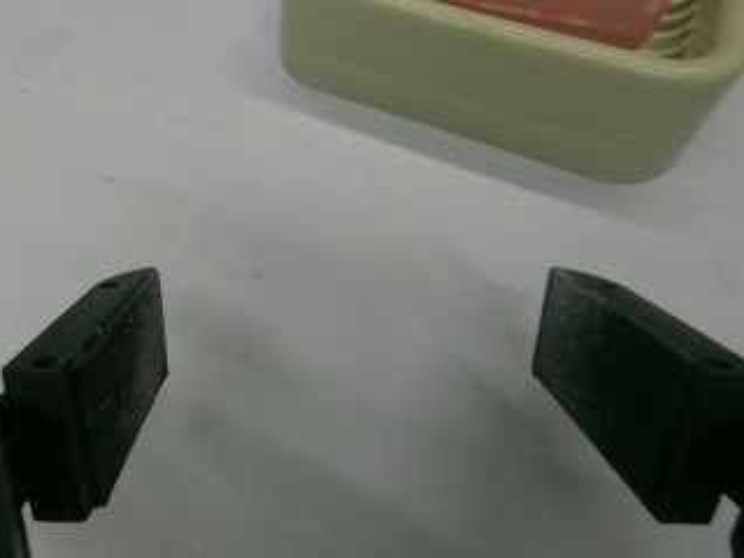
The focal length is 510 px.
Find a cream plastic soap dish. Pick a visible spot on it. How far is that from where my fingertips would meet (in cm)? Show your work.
Where the fingertips would meet: at (348, 308), depth ≈ 11.2 cm
Cream plastic soap dish: at (582, 103), depth ≈ 12.3 cm
Forward = object depth − fingertip depth = 12.3 − 11.2 = 1.1 cm
Right of the fingertips ≈ 5.8 cm
Down from the fingertips ≈ -4.9 cm
Total distance = √(forward² + right² + down²) = √(1.1² + 5.8² + (-4.9)²) = 7.7 cm
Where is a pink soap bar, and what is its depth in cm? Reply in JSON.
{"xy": [584, 24], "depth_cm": 12.2}
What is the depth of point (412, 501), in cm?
9.9
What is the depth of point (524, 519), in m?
0.097
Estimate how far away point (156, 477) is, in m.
0.103
